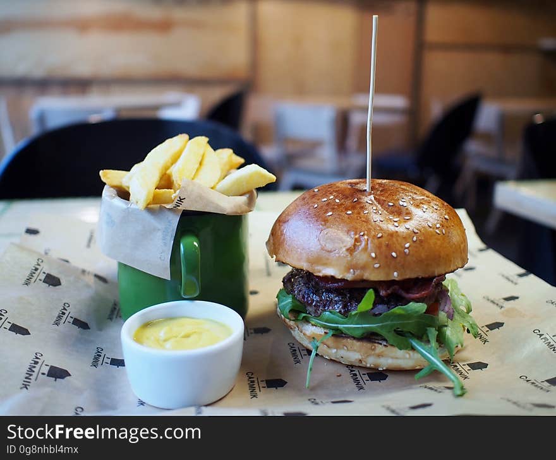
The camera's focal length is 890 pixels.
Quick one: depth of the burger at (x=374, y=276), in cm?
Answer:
approx. 48.7 cm
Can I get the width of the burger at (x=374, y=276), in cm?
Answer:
approx. 12.6 cm
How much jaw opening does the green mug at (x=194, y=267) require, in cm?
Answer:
approx. 8.1 cm
